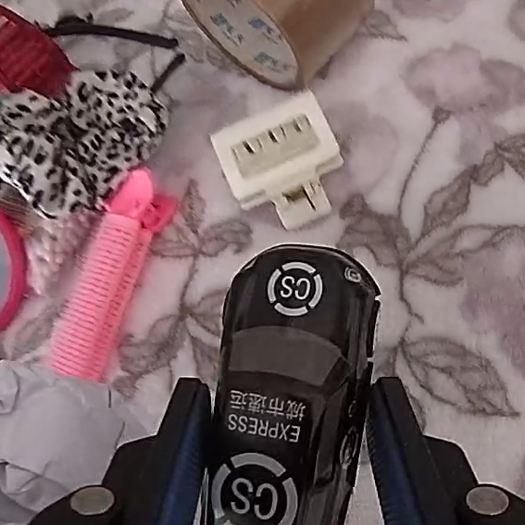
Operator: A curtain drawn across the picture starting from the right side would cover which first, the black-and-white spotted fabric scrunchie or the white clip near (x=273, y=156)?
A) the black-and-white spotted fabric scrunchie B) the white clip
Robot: B)
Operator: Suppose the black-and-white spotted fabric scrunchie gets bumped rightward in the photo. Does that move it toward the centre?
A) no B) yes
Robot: B)
